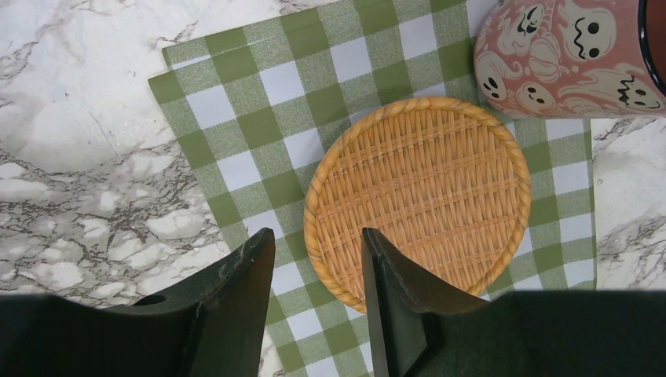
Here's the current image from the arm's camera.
How far to the side of the end effector does the round wicker plate at (422, 174) lie?

right: 0.073 m

How far to the side of the end effector does the mug at (569, 54) lie?

right: 0.120 m

How far to the side of the end effector does the green-and-white checked cloth at (273, 82) lie?

left: 0.034 m

What distance separates the mug at (569, 54) from the camera?

0.162 m

